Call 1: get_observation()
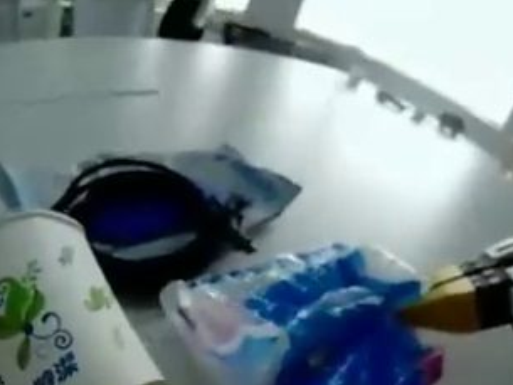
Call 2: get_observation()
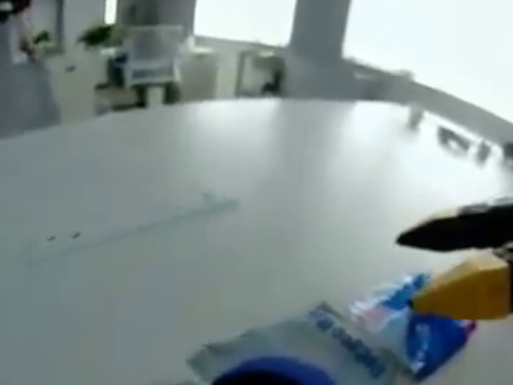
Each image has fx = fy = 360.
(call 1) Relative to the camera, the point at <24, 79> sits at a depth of 465 millimeters.
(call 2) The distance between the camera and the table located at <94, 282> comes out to 334 millimeters.
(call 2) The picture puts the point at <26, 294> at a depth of 303 millimeters.
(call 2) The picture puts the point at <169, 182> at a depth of 557 millimeters.
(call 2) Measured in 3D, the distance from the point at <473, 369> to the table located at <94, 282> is 406 millimeters.
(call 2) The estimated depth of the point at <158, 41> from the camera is 2746 millimeters.
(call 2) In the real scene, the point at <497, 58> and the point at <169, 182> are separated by 2197 millimeters, point to point.
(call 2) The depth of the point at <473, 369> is 284 millimeters.
